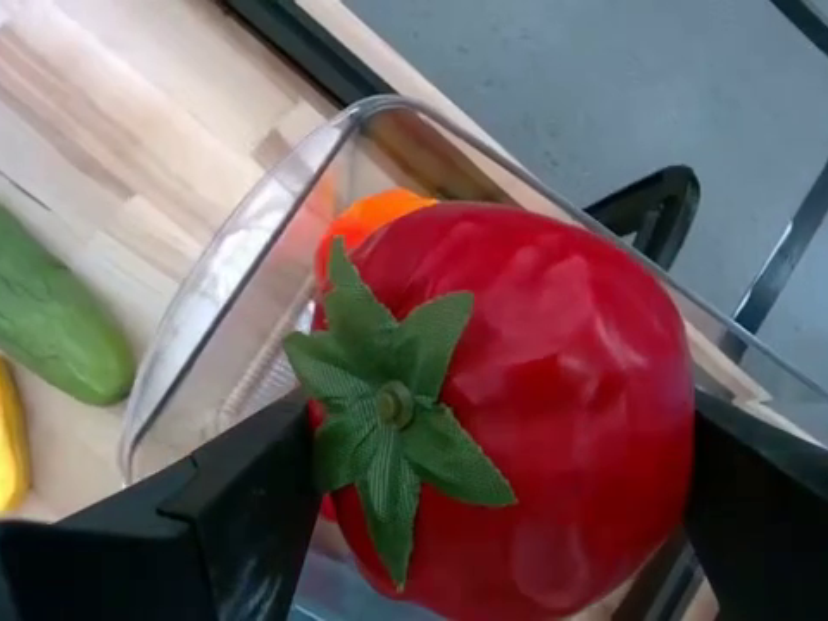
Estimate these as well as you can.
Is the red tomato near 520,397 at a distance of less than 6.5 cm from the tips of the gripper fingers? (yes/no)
yes
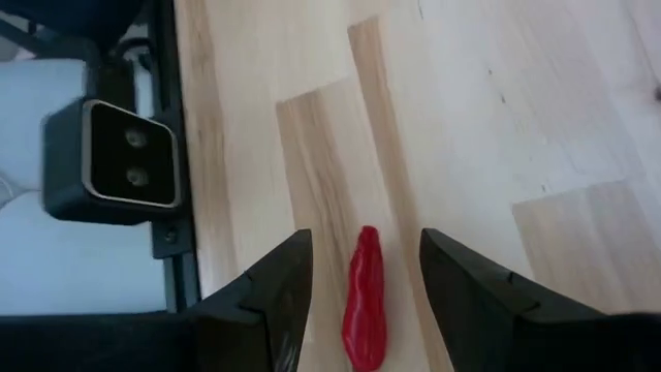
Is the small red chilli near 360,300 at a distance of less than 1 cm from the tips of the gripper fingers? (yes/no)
no
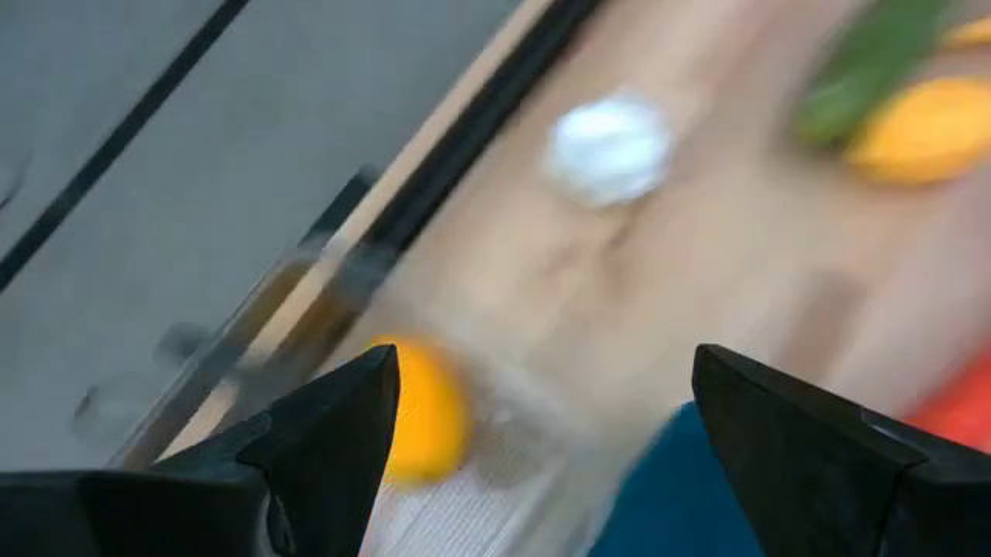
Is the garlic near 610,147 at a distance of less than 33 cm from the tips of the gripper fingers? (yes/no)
yes
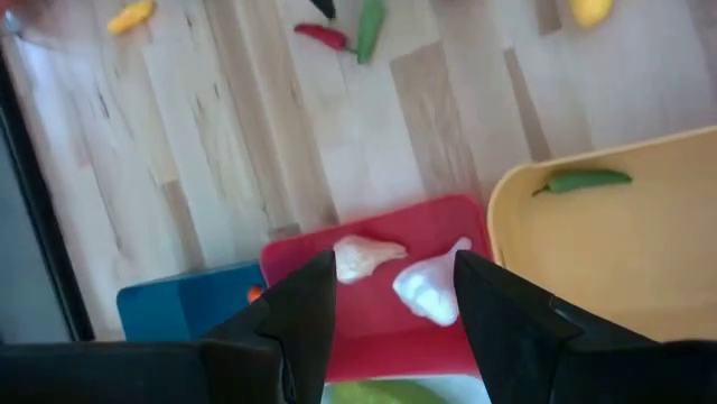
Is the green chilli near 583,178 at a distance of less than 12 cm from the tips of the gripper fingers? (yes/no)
no
